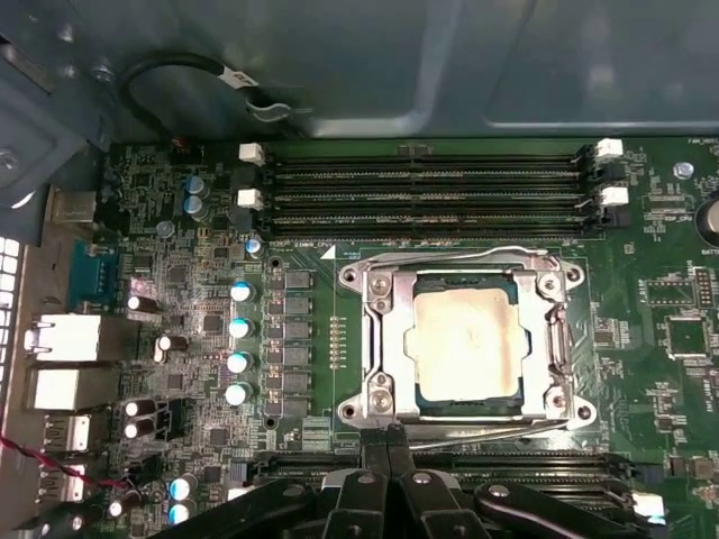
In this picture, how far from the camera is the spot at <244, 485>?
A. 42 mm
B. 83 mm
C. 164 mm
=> C
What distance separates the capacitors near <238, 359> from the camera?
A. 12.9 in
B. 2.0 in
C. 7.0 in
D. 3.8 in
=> C
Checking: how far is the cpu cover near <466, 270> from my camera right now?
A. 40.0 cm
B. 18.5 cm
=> B
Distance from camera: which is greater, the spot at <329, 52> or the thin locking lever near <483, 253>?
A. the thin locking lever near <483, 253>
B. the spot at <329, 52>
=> A
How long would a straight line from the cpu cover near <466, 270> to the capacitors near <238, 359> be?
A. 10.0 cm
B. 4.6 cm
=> A
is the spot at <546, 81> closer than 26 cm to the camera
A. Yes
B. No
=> A
